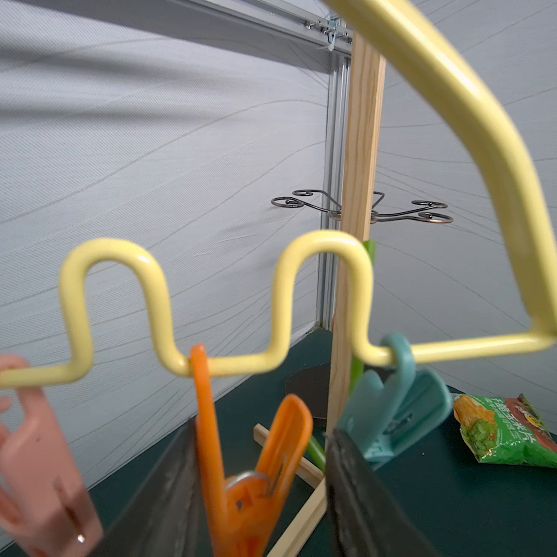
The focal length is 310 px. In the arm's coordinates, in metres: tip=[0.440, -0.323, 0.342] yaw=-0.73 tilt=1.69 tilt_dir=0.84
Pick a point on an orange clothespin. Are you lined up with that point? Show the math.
Orange clothespin: at (247, 483)
Where the gripper would land if lowered straight down: (266, 477)
Error right in the picture ≈ -0.006 m
Error up in the picture ≈ -0.001 m
Picture right, in the arm's axes = (cos(yaw), sin(yaw)) = (cos(-0.73), sin(-0.73)) = (0.745, -0.667)
Picture up, in the arm's axes = (-sin(yaw), cos(yaw)) = (0.667, 0.745)
Move = error right × picture right + error up × picture up = -0.006 × (0.745, -0.667) + (-0.001) × (0.667, 0.745) = (-0.005, 0.003) m
Goal = tip + move = (0.440, -0.323) + (-0.005, 0.003) = (0.435, -0.320) m
Length of the move = √((-0.005)² + 0.003²) = 0.006 m
Lined up (within 0.02 m)? 0.006 < 0.02, so yes
